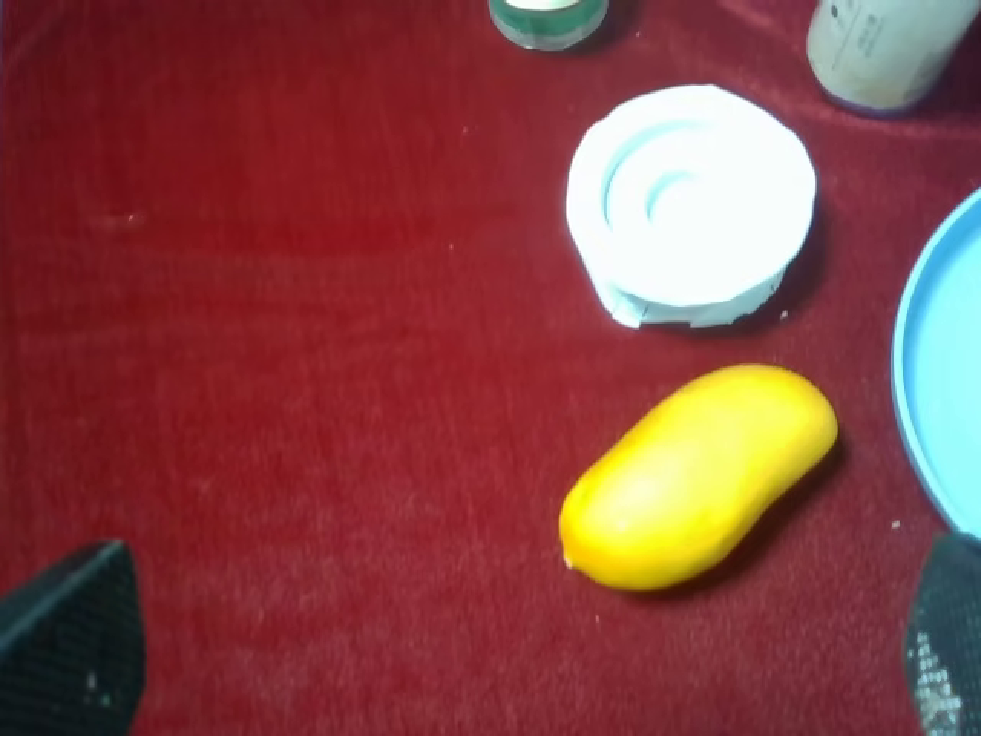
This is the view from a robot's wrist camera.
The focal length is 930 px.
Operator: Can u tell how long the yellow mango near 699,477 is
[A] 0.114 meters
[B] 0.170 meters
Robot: A
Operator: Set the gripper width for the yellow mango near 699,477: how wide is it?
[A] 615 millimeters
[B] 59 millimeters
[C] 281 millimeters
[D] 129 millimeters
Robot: B
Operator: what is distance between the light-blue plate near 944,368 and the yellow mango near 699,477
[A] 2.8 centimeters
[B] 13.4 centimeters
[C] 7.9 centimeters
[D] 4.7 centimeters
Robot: B
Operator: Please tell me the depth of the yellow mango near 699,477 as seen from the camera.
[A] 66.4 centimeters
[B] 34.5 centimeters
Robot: B
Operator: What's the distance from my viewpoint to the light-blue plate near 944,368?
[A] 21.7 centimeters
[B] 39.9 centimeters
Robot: B
